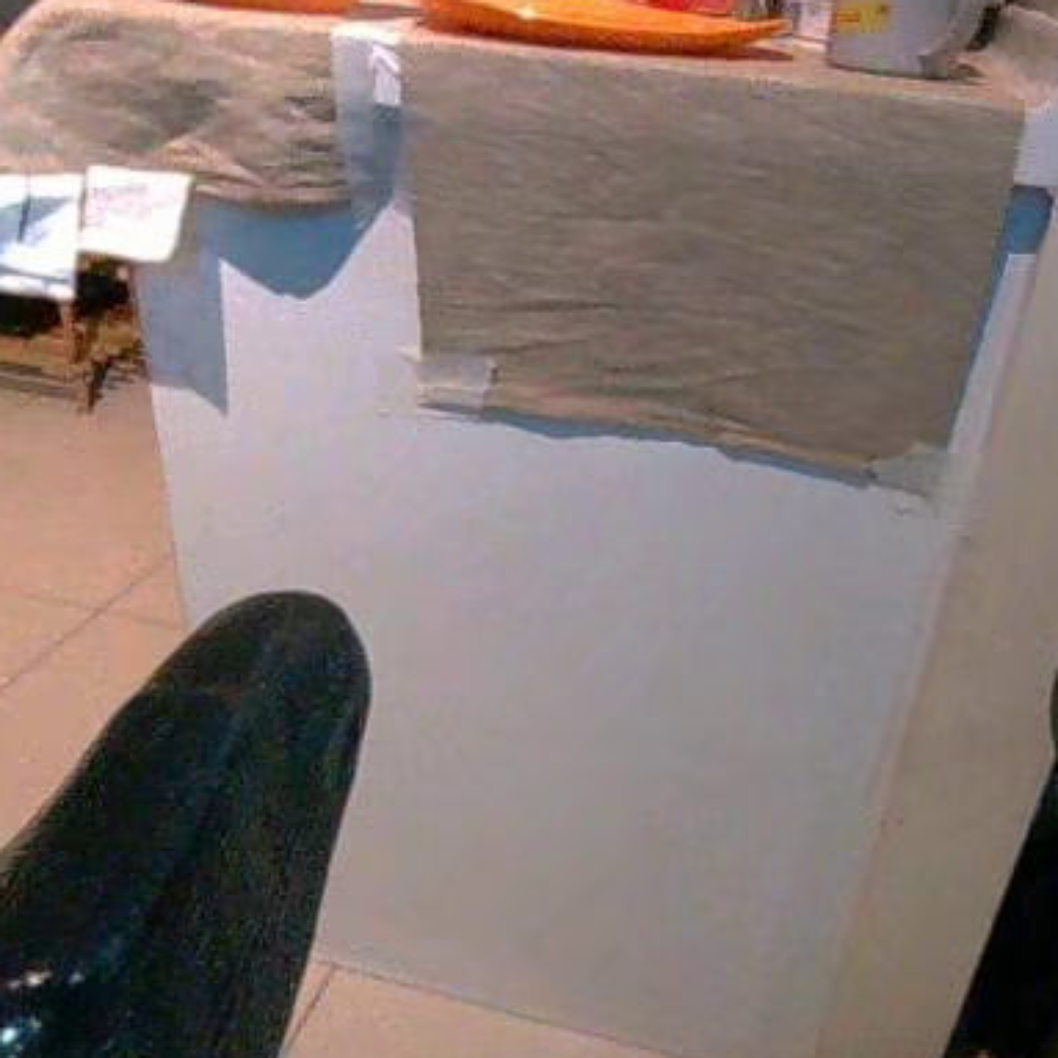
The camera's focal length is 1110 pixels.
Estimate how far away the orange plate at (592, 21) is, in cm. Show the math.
Actual span ≈ 19.6 cm
Edges: (422, 5), (766, 38)
Span in pixels = √((766 − 422)² + (38 − 5)²) = 346 px
Distance = focal length × actual span ÷ span in pixels = 1110 × 19.6 ÷ 346 = 62.9 cm
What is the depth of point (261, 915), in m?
0.076
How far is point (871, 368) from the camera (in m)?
0.638
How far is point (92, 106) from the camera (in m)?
0.648
